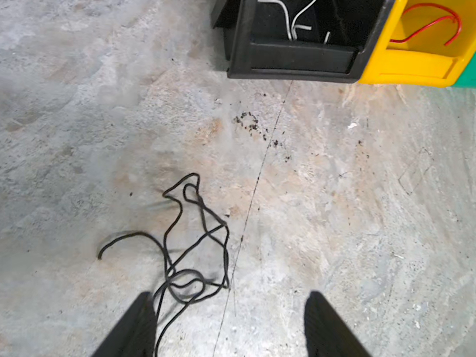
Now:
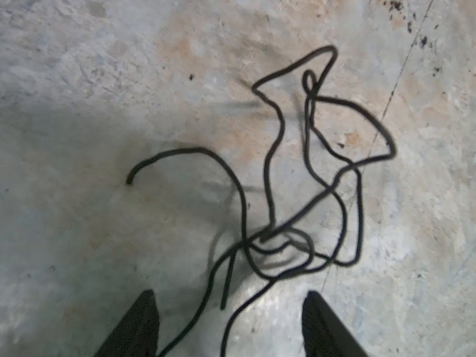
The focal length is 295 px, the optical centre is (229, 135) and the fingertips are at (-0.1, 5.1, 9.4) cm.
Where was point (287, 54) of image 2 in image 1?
[186, 170]
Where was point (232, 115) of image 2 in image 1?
[156, 210]
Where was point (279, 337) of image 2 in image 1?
[199, 341]
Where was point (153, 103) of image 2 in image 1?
[111, 212]
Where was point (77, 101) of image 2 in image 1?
[70, 219]
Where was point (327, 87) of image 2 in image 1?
[214, 183]
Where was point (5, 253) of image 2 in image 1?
[36, 306]
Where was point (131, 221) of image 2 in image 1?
[102, 279]
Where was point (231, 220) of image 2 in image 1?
[160, 271]
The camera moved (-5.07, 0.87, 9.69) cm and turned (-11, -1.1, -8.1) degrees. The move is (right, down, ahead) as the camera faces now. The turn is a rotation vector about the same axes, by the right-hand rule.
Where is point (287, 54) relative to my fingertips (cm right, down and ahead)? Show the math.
Match in image 1: (186, 170)
Lens distortion: small
With the camera's turn undone = (186, 170) rotated by (11, 1.1, 8.1) degrees = (191, 107)
Parallax in x = 191 - 287 = -96 px
Pixels from centre = 191 - 229 = -38 px
Depth = (focal length · move right - pixels from centre · move ahead) / parallax = (295 · (-5.07) - (-38) · 9.69) / (-96) = (-1495.65 - (-368.22)) / (-96) = -1127.43 / (-96) = 11.7 cm
Right of the camera ≈ 2.3 cm
Down from the camera ≈ -3.0 cm
Offset = (right, down, depth) - fingertips = (2.3, -3.0, 11.7) - (-0.1, 5.1, 9.4) = (2.4, -8.1, 2.3) cm
Between the fingers? no
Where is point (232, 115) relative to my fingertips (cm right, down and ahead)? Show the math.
Match in image 1: (156, 210)
Lens distortion: small
With the camera's turn undone = (156, 210) rotated by (11, 1.1, 8.1) degrees = (158, 142)
Parallax in x = 158 - 232 = -74 px
Pixels from centre = 158 - 229 = -71 px
Depth = (focal length · move right - pixels from centre · move ahead) / parallax = (295 · (-5.07) - (-71) · 9.69) / (-74) = (-1495.65 - (-687.99)) / (-74) = -807.66 / (-74) = 10.9 cm
Right of the camera = (x - centre x) · depth / focal length = (232 - 229) · 10.9 / 295 = 0.1 cm
Down from the camera = (y - centre y) · depth / focal length = (115 - 135) · 10.9 / 295 = -0.7 cm
Offset = (right, down, depth) - fingertips = (0.1, -0.7, 10.9) - (-0.1, 5.1, 9.4) = (0.2, -5.8, 1.5) cm
Between the fingers? no
